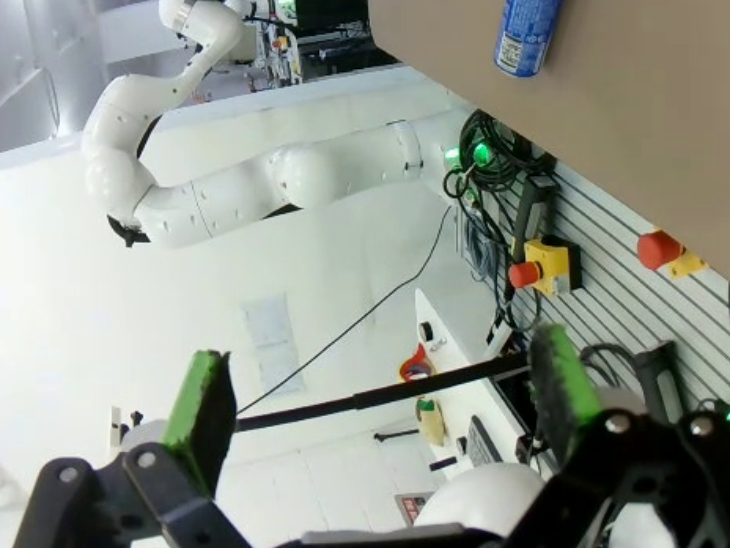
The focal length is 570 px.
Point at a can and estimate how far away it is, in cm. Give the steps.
Position in the image: (530, 8)
Edges: (505, 2), (559, 15)
Size in pixels = √((559 − 505)² + (15 − 2)²) = 56 px
Physical size ≈ 5.2 cm
Depth = focal length × physical size ÷ size in pixels = 570 × 5.2 ÷ 56 = 52.9 cm
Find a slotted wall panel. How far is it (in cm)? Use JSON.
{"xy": [625, 279], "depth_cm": 72.5}
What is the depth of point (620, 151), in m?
0.481
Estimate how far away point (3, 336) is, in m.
1.878
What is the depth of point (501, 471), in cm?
37.2
